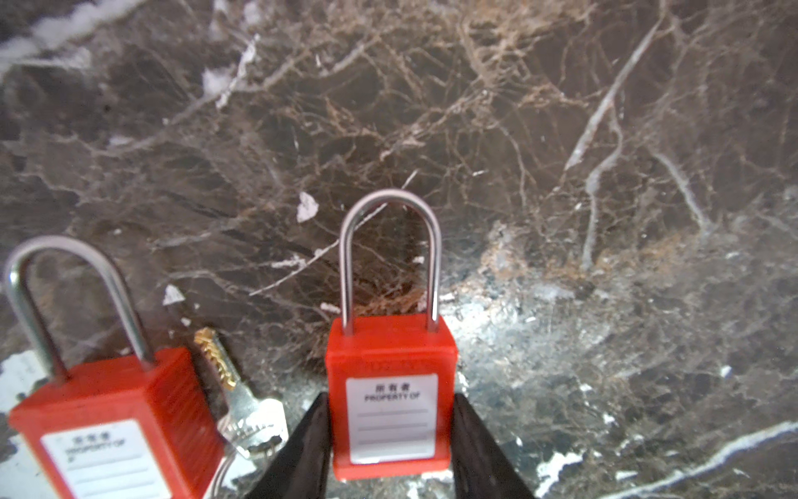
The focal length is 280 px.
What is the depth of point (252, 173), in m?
0.084
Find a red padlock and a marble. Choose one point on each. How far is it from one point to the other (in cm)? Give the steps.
Red padlock: at (392, 357), depth ~ 8.0 cm
Marble: at (588, 130), depth ~ 8.8 cm
Gap across the image ~ 8.9 cm
Depth gap = 8.8 - 8.0 = 0.8 cm
Total distance = sqrt(gap across the image**2 + depth gap**2) = sqrt(8.9**2 + 0.8**2) = 8.9 cm
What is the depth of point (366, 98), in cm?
8.1
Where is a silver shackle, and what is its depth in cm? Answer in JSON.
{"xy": [400, 196], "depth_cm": 8.1}
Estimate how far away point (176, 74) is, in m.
0.076
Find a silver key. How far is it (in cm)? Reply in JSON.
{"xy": [253, 427], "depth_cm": 10.4}
